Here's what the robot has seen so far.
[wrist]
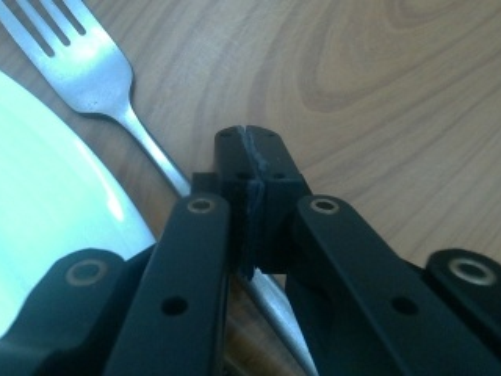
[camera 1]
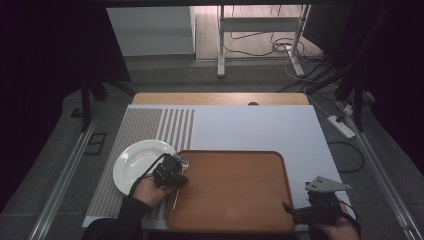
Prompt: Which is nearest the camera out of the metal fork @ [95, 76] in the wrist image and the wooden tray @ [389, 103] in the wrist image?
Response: the metal fork

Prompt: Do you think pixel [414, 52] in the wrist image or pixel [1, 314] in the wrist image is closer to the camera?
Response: pixel [1, 314] in the wrist image

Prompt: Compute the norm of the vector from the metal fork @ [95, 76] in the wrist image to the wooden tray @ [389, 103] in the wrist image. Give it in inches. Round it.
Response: 4 inches

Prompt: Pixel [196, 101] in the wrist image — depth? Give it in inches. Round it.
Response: 4 inches

